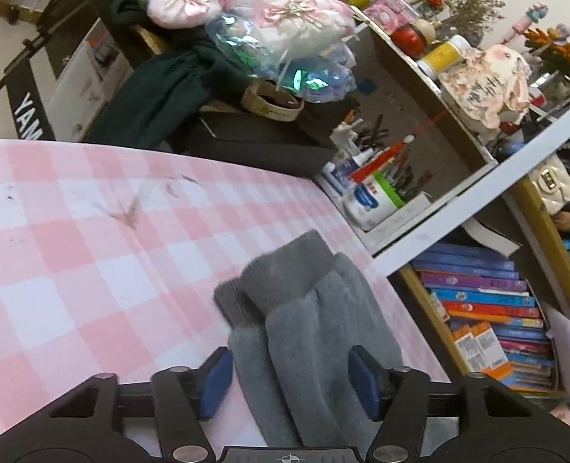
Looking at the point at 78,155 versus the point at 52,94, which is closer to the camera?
the point at 78,155

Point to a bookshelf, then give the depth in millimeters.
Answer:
[496, 313], 567 millimeters

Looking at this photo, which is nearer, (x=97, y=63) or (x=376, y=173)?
(x=376, y=173)

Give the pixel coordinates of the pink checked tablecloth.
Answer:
[61, 253]

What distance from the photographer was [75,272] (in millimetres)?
122

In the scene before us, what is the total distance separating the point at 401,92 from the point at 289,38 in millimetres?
541

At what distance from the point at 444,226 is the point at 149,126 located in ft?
1.50

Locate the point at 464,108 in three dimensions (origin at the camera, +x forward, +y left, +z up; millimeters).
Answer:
(491, -295, 214)

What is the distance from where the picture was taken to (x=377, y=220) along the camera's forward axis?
632 millimetres

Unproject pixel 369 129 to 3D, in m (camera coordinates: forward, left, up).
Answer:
(0.727, -0.186, 0.231)

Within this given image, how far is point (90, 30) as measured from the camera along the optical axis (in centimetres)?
88.1

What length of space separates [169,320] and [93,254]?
1.86 inches

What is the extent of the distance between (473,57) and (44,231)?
644 mm

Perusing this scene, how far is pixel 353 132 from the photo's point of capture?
2.388ft

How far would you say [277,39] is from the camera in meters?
0.35

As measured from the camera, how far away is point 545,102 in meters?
0.52

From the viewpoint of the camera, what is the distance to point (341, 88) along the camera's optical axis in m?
0.42

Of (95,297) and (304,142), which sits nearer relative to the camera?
(95,297)

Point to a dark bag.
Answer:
(255, 138)

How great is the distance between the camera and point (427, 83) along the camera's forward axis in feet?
1.86
